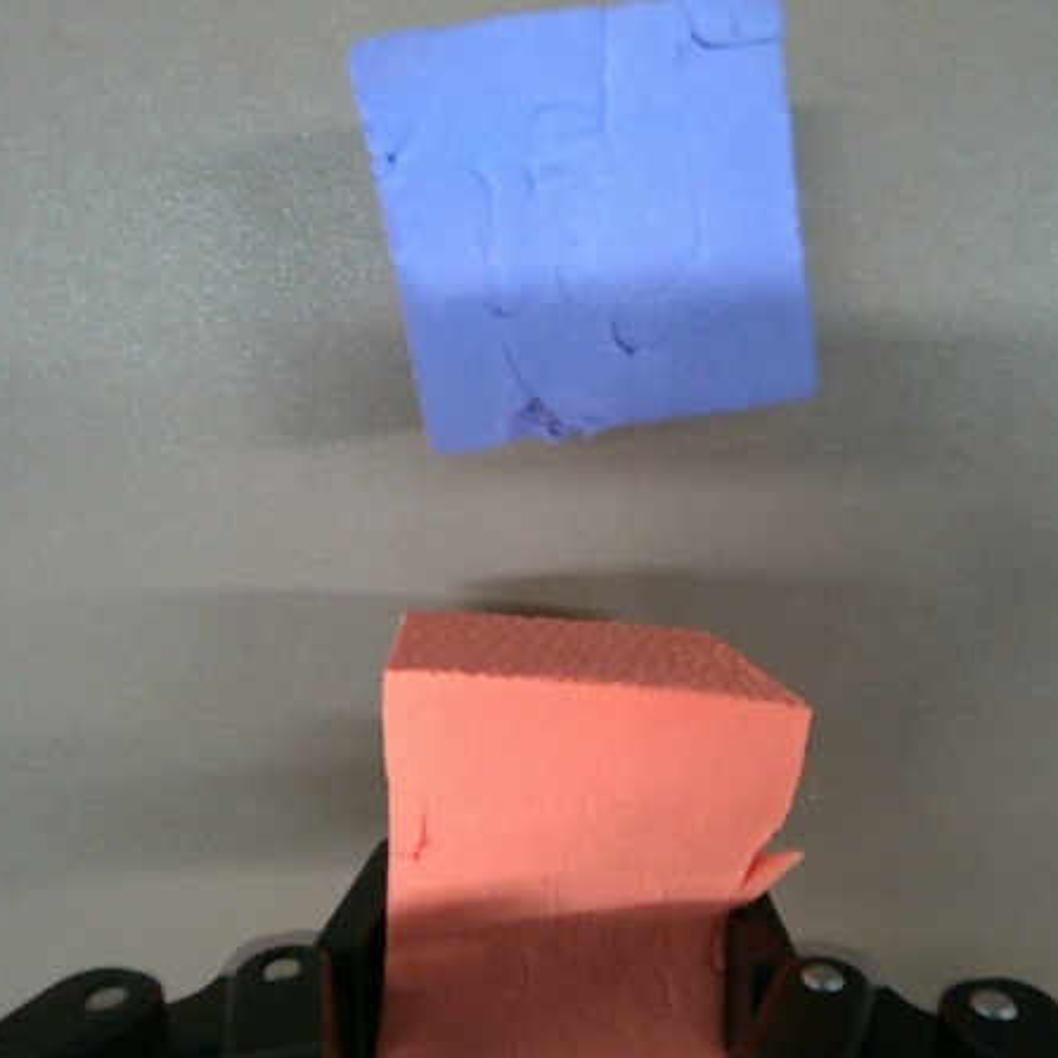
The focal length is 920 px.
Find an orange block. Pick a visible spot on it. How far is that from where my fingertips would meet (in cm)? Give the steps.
Where the fingertips would meet: at (565, 925), depth ~ 16.4 cm
Orange block: at (597, 775), depth ~ 13.2 cm
Ahead = object depth - fingertip depth = 13.2 - 16.4 = -3.2 cm
Right of the fingertips ~ 0.7 cm
Down from the fingertips ~ -3.4 cm
Total distance = sqrt(ahead**2 + right**2 + down**2) = sqrt((-3.2)**2 + 0.7**2 + (-3.4)**2) = 4.7 cm
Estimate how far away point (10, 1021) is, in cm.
10.5
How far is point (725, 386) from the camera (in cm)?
14.4
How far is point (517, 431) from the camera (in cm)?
14.5
